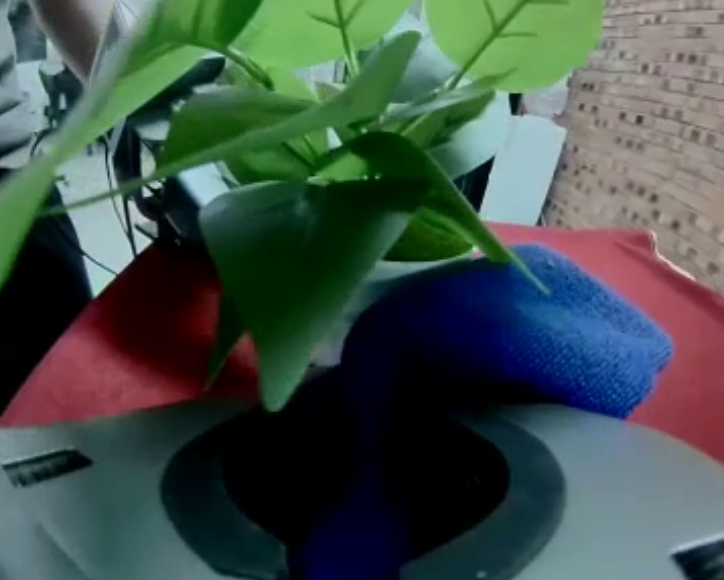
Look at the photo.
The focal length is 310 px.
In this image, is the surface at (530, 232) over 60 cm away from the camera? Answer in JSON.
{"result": false}
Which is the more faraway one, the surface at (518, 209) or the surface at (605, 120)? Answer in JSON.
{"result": "surface at (518, 209)"}
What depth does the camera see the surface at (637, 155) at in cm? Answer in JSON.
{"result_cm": 104.5}
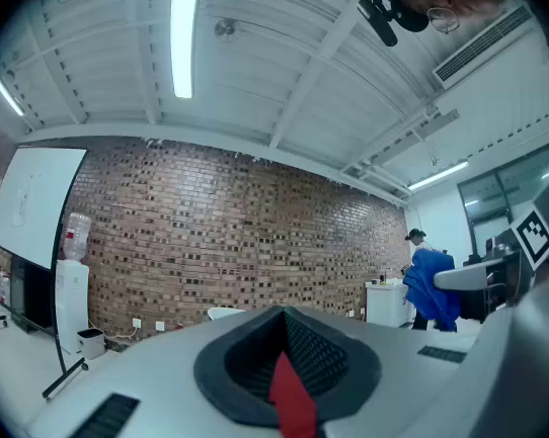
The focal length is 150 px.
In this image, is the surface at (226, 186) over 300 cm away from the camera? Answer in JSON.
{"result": false}
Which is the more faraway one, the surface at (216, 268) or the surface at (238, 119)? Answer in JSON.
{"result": "surface at (238, 119)"}
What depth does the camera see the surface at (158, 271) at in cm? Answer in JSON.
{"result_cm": 134.3}
